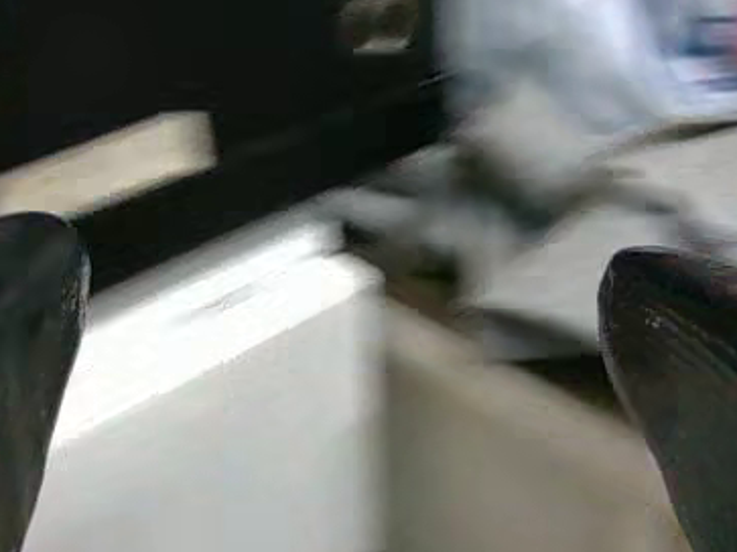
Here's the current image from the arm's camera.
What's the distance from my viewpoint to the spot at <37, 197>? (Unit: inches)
roughly 10 inches

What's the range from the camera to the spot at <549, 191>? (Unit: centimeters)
roughly 31 centimeters

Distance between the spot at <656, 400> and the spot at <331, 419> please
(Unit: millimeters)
roughly 289 millimeters

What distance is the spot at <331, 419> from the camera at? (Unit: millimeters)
roughly 374 millimeters

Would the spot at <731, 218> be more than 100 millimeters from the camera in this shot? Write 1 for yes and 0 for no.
1

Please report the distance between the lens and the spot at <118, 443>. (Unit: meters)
roughly 0.30 meters

